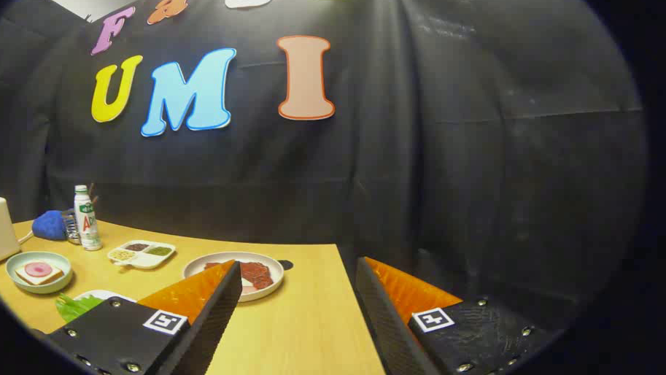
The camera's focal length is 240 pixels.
the spot at pixel x=195, y=216 z-depth - 62.9 cm
farthest of the pale wooden table near x=295, y=335 and the spot at pixel x=324, y=302 - the spot at pixel x=324, y=302
estimated depth of the spot at pixel x=320, y=209 - 66.0 cm
the spot at pixel x=300, y=74 observed depth - 60.5 cm
